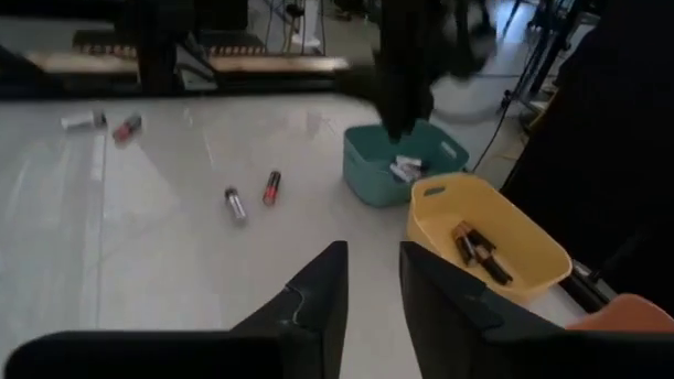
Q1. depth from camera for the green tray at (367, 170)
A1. 41.1 centimeters.

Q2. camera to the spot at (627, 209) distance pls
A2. 131.1 centimeters.

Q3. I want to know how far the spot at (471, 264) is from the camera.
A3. 38.0 centimeters.

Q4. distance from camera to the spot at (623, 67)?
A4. 115.6 centimeters.

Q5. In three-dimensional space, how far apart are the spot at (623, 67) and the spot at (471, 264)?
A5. 120.9 centimeters.

